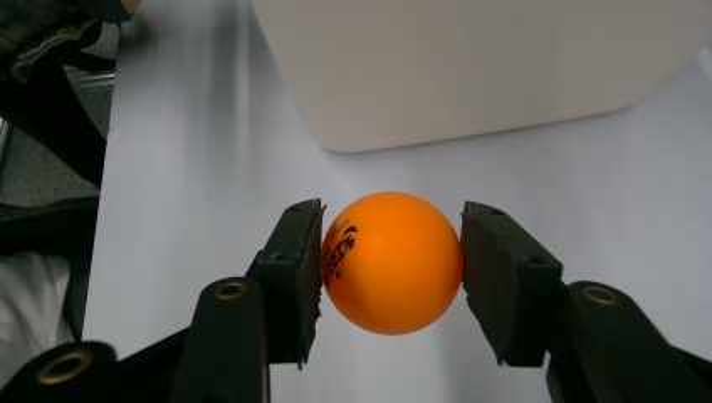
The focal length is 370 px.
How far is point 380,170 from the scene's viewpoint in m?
0.26

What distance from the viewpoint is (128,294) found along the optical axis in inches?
9.25

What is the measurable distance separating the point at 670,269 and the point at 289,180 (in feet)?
0.81

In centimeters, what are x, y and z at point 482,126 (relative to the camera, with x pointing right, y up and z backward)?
(8.4, 4.9, -24.1)

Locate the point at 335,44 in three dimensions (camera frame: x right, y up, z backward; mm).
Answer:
(-9, 67, -156)

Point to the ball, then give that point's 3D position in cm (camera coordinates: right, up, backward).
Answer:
[390, 262], at (0.7, -1.2, -7.4)

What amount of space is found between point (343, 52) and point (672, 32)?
6.39 inches

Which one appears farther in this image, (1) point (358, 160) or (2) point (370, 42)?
(1) point (358, 160)

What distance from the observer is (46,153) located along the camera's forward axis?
1054 mm

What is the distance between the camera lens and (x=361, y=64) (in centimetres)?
17.1

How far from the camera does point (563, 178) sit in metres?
0.24

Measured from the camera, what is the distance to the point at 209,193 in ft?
0.84

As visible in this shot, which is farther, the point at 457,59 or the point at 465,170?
the point at 465,170

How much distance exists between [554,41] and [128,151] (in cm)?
28.8

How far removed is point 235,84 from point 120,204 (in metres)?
0.12

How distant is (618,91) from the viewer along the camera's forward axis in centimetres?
22.3

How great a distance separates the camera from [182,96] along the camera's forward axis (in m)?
0.29

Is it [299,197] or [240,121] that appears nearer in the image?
[299,197]
